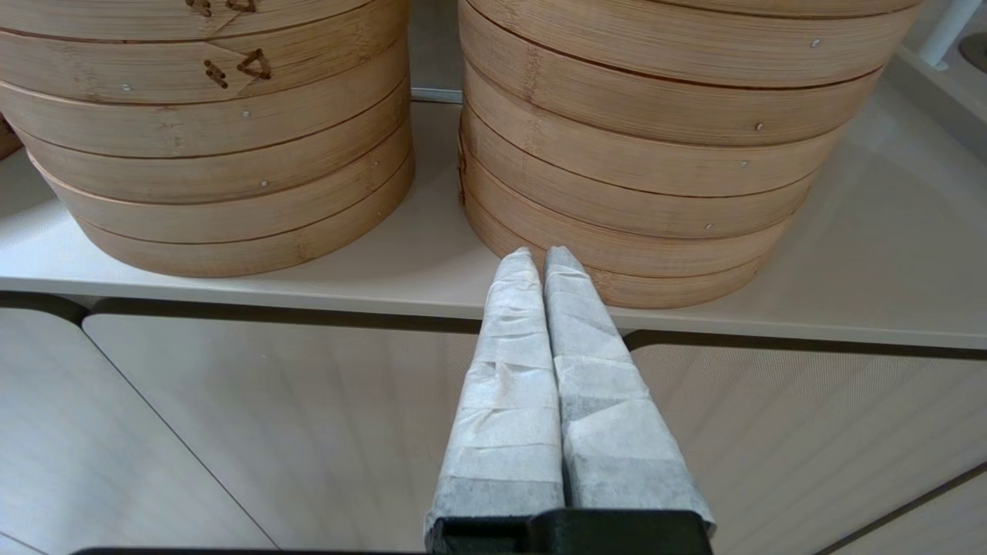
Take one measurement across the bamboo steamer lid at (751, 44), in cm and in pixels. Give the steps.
Physical size: about 16.1 cm
Endpoints: (529, 39), (895, 48)
Size in the image = sqrt((895 - 529)^2 + (48 - 39)^2) = 366 px
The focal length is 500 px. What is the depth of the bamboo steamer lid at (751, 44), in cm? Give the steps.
Distance from the camera = focal length * physical size / size in the image = 500 * 16.1 / 366 = 22.0 cm
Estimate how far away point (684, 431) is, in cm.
40.7
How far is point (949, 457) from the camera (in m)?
0.42
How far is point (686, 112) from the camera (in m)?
0.22
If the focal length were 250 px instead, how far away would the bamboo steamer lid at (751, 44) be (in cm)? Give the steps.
Distance from the camera = focal length * physical size / size in the image = 250 * 16.1 / 366 = 11.0 cm
